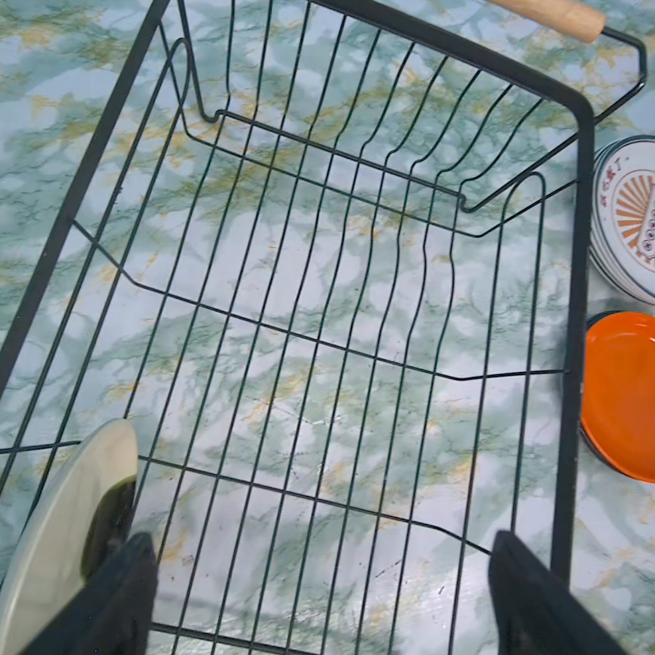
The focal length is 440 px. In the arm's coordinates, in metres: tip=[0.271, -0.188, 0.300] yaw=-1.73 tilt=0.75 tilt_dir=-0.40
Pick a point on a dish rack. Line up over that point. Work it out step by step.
Dish rack: at (308, 282)
Going straight down, the gripper lands at: (239, 459)
Error right in the image: about 0.057 m
Error up in the image: about 0.144 m
Image right, in the arm's axes = (cos(yaw), sin(yaw)) = (cos(-1.73), sin(-1.73)) = (-0.159, -0.987)
Image up, in the arm's axes = (-sin(yaw), cos(yaw)) = (0.987, -0.159)
Move = error right * image right + error up * image up = 0.057 * (-0.159, -0.987) + 0.144 * (0.987, -0.159) = (0.133, -0.079) m
New position = tip + move = (0.271, -0.188) + (0.133, -0.079) = (0.404, -0.267) m
Distance to move = sqrt(0.133^2 + (-0.079)^2) = 0.155 m
Lined up already (within 0.02 m)? 0.155 >= 0.02, so no
